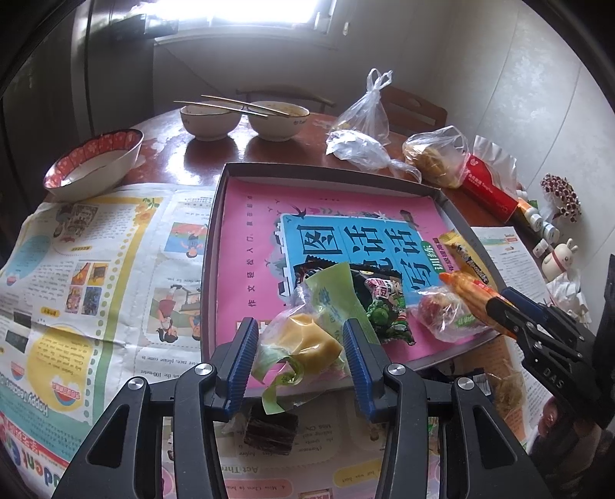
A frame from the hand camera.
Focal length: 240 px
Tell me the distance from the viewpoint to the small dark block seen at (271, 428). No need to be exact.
I'd say 0.10m.
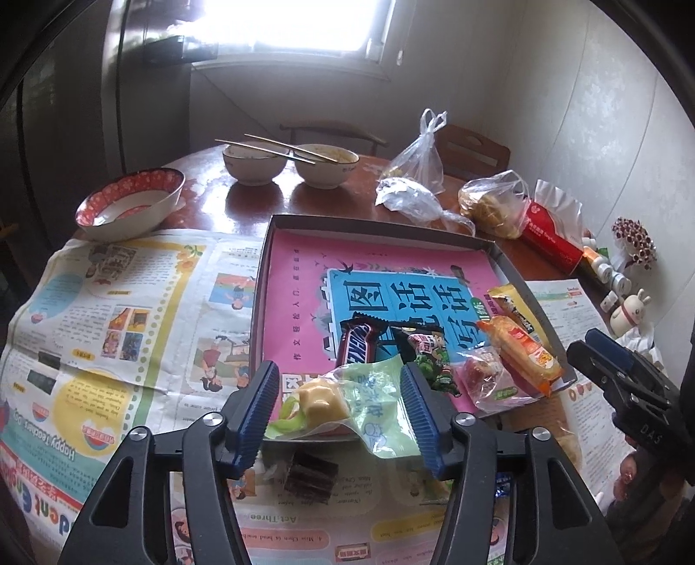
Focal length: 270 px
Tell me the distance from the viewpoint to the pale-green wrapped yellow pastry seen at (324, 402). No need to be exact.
I'd say 0.14m.
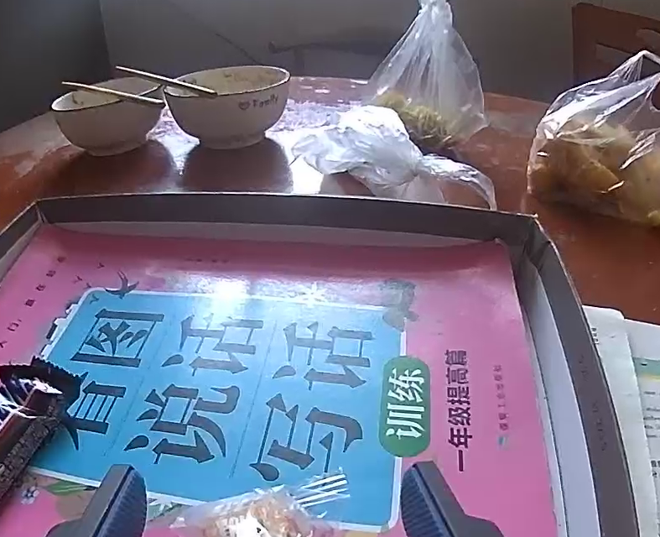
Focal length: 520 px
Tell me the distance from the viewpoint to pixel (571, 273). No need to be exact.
I'd say 0.30m.
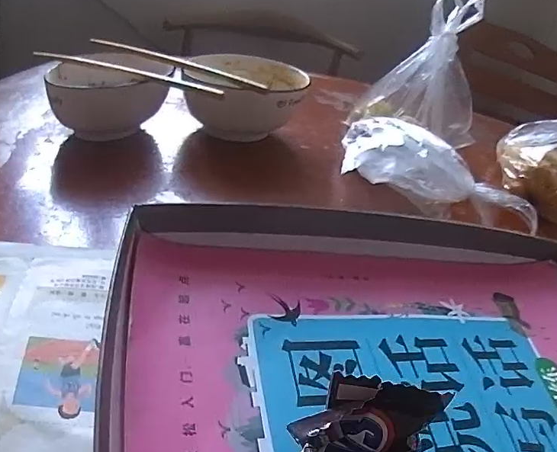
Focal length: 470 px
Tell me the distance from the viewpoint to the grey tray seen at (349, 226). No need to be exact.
I'd say 0.27m.
